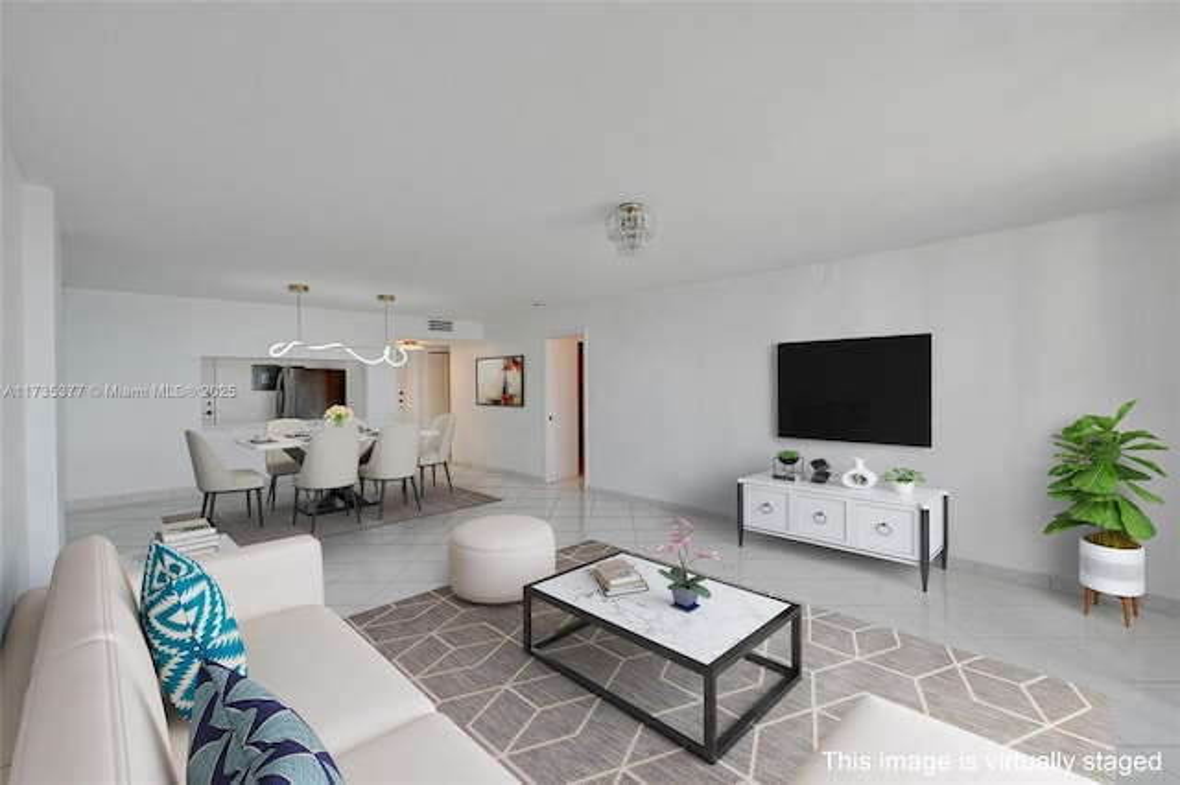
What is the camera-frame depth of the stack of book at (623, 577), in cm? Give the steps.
Edge pixels: (593, 577), (643, 577)
Real span parallel to the image plane: about 23.0 cm
Span in the image = 643 - 593 = 50 px
Focal length: about 520 px
Depth = focal length * real span / span in the image = 520 * 23.0 / 50 = 239.2 cm
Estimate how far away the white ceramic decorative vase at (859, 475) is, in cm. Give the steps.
Edge pixels: (841, 477), (878, 477)
Real span parallel to the image plane: about 26.4 cm
Span in the image = 878 - 841 = 37 px
Depth = focal length * real span / span in the image = 520 * 26.4 / 37 = 371.0 cm
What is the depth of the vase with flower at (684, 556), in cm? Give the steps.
Edge pixels: (687, 520), (687, 611)
Real span parallel to the image plane: about 39.2 cm
Span in the image = 611 - 520 = 91 px
Depth = focal length * real span / span in the image = 520 * 39.2 / 91 = 224.0 cm
